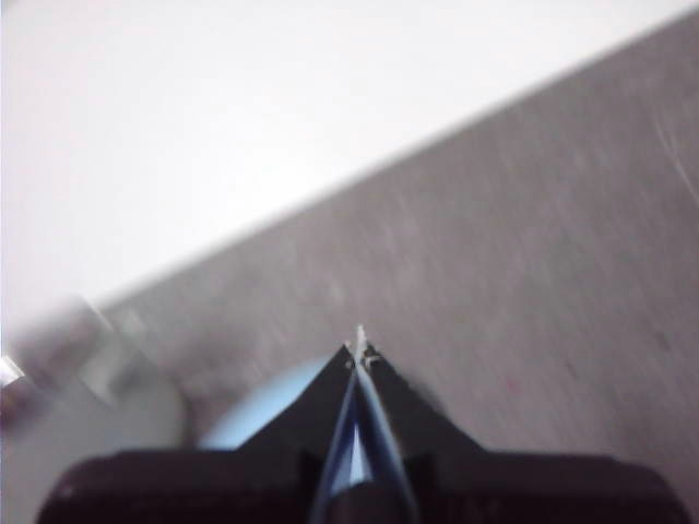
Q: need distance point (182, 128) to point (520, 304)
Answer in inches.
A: 25
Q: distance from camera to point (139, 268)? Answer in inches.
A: 37
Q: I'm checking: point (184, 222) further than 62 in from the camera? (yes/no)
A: No.
